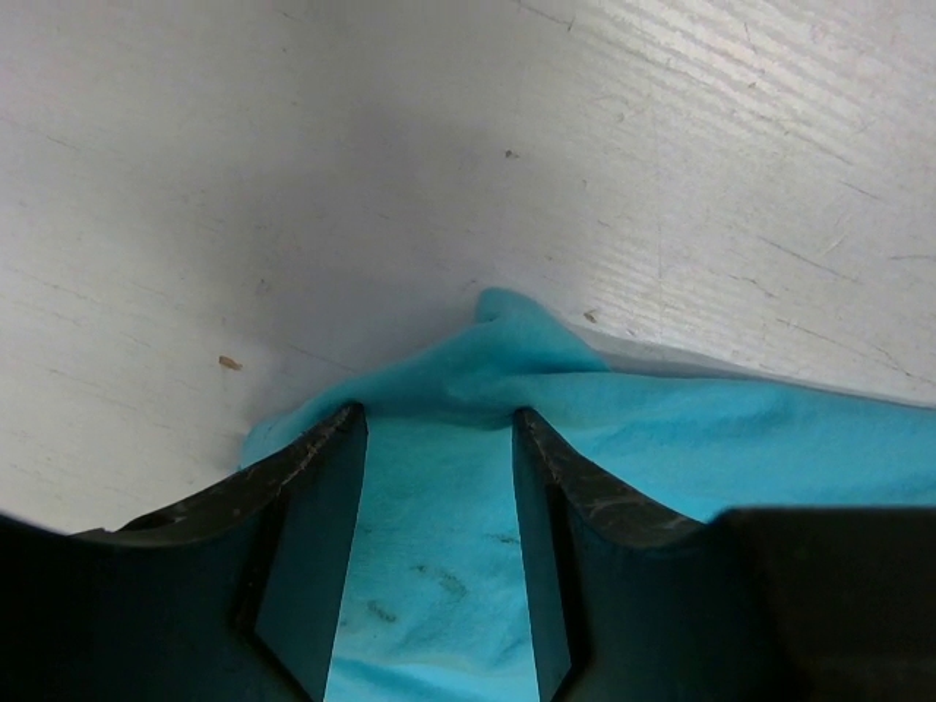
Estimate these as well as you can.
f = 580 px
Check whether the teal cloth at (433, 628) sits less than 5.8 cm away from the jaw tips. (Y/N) N.
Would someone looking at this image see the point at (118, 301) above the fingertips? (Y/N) Y.
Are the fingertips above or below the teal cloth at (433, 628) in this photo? Above.
